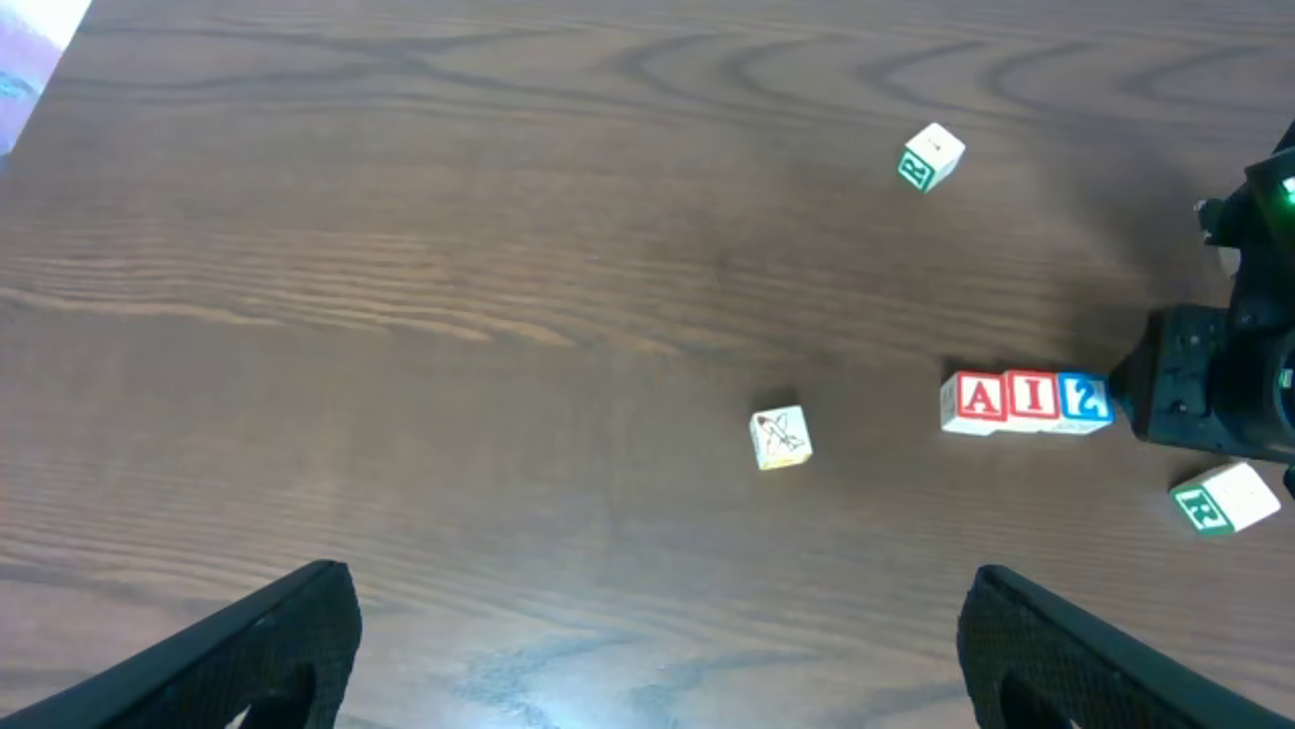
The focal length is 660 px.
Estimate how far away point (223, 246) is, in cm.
50.8
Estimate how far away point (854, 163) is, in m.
0.494
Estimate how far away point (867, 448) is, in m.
0.420
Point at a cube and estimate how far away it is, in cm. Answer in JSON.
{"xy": [933, 150], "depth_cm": 45.7}
